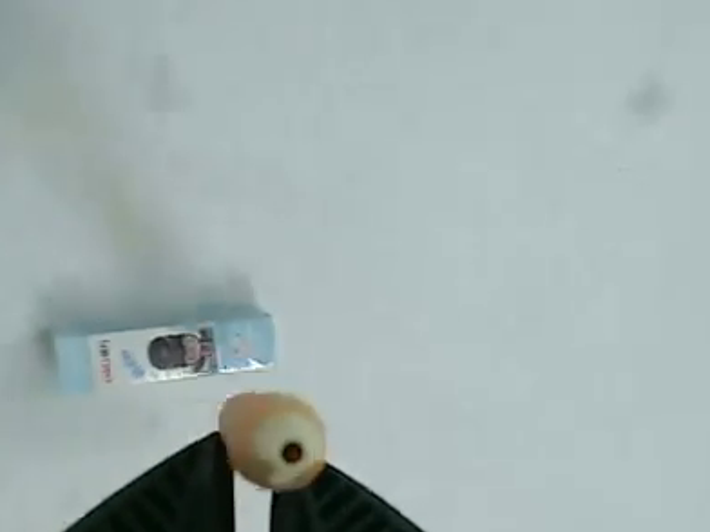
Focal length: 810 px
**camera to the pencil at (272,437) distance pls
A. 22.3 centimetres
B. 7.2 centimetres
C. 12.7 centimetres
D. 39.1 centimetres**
C

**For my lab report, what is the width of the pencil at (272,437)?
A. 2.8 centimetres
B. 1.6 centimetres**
B

